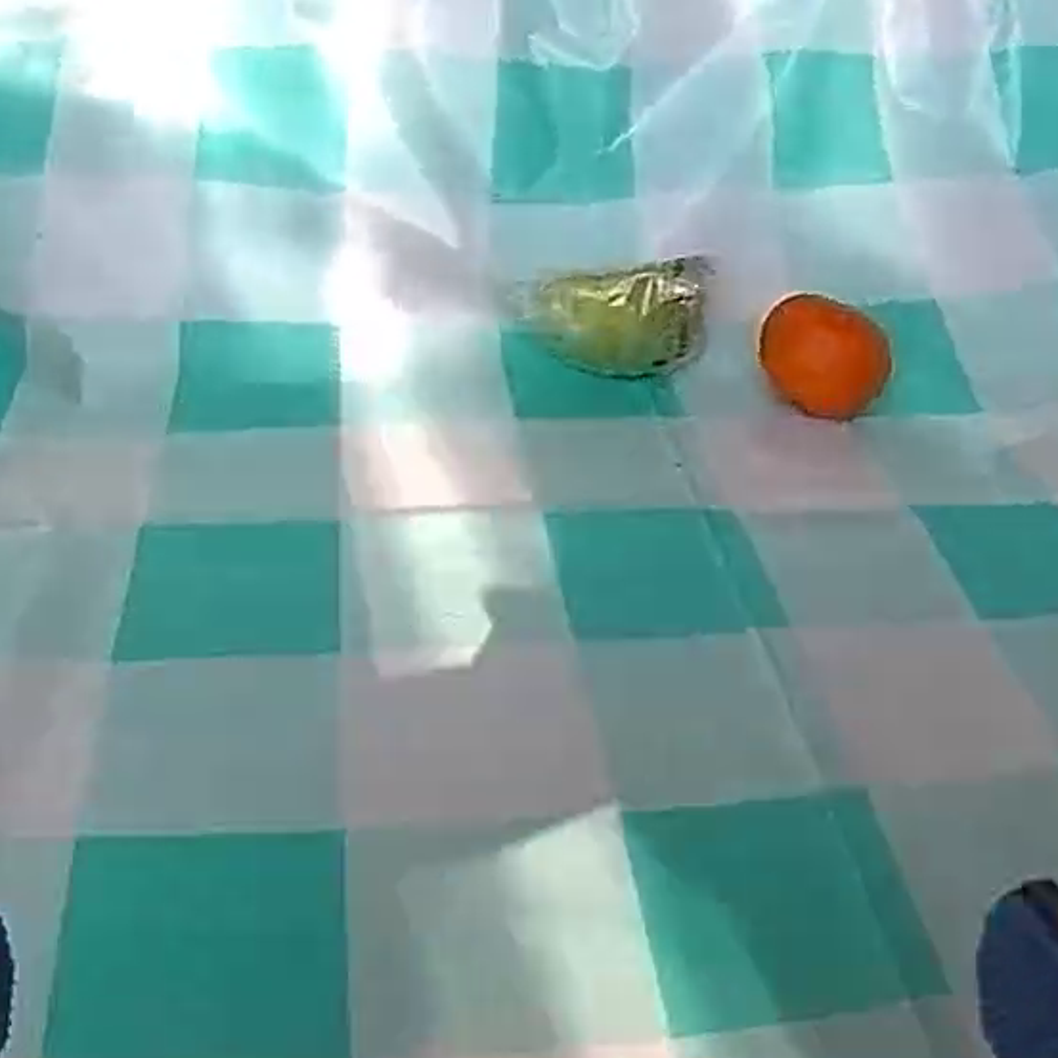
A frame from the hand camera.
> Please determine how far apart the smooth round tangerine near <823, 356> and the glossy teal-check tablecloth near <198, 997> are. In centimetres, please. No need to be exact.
28 centimeters
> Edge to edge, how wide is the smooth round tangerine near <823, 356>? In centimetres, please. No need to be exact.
5 centimeters
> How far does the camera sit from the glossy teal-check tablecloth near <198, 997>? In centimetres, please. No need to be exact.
20 centimeters
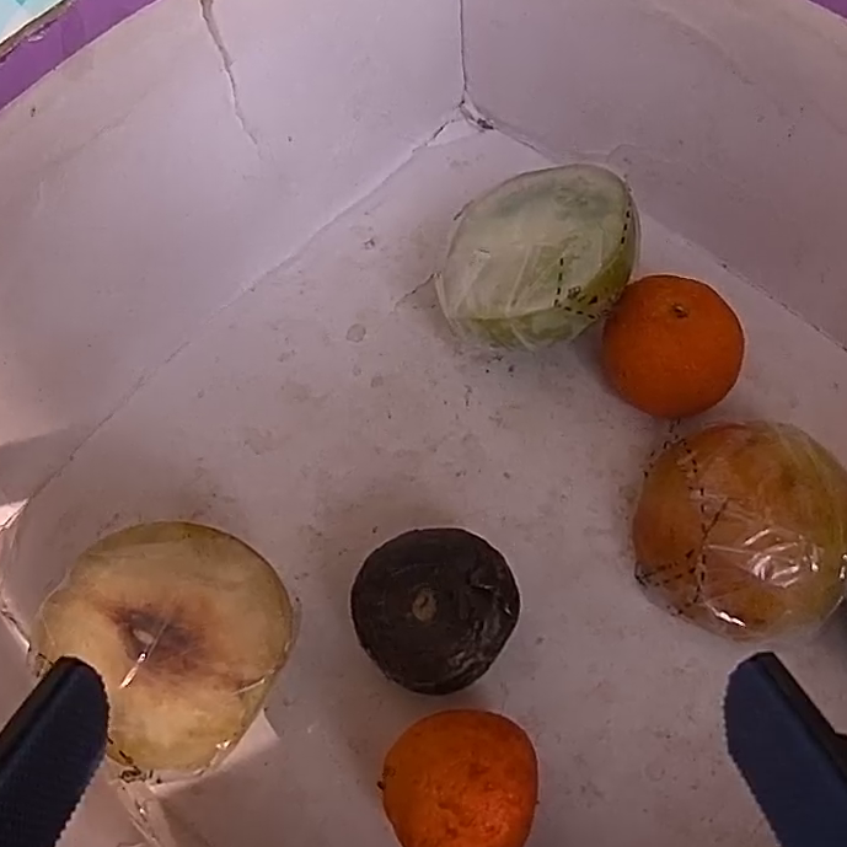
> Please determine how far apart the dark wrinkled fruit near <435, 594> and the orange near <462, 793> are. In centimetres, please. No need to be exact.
5 centimeters
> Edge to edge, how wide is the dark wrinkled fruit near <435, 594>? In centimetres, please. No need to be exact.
4 centimeters
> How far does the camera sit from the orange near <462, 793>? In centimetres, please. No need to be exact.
14 centimeters
